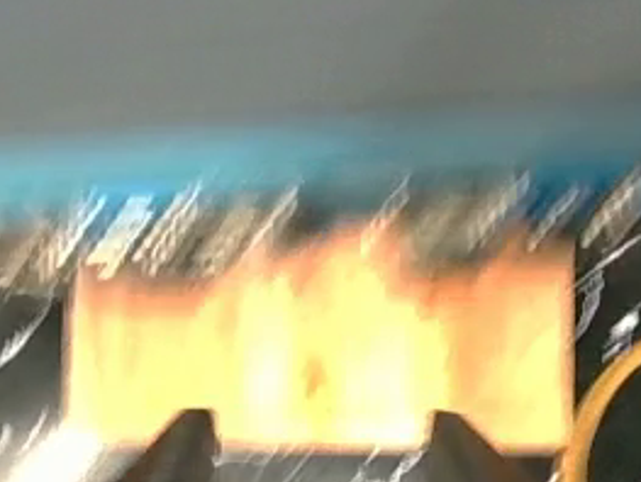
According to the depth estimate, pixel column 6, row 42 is 11.9 centimeters from the camera.
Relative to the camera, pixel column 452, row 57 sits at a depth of 10.8 centimeters.
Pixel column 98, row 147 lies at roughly 11.4 centimeters from the camera.
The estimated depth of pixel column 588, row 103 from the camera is 10.4 centimeters.
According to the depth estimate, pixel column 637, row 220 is 11.3 centimeters from the camera.
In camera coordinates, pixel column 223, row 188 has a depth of 11.3 centimeters.
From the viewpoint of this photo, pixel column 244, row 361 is 42.0 centimeters away.
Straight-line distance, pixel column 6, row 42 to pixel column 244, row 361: 31.1 centimeters.
